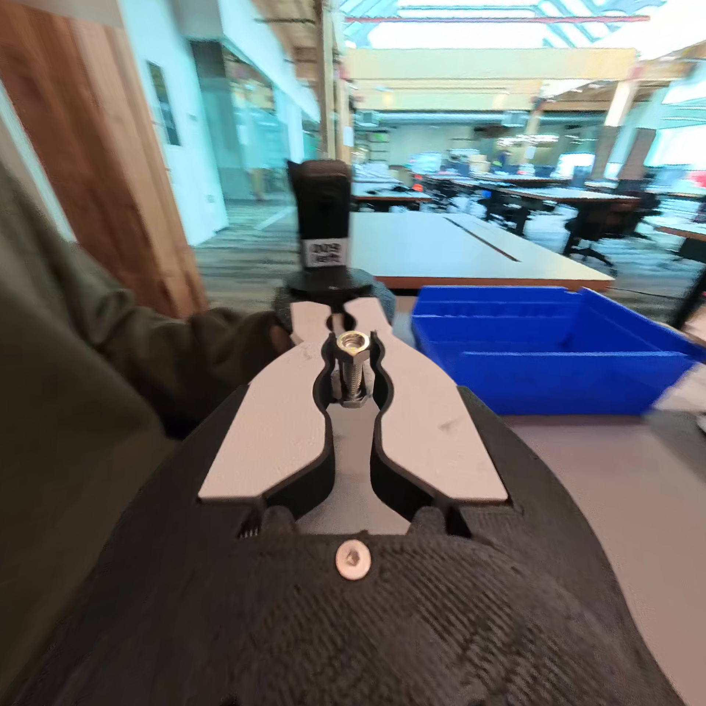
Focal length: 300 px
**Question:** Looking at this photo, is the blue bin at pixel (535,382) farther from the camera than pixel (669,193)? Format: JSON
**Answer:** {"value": false}

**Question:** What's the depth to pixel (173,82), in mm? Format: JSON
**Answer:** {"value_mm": 3777}

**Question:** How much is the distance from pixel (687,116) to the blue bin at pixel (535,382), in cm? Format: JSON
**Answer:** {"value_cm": 746.8}

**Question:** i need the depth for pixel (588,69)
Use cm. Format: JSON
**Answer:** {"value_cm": 484.3}

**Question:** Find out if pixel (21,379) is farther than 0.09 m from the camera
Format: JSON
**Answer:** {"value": true}

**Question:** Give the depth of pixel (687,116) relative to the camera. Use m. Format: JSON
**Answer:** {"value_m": 4.566}

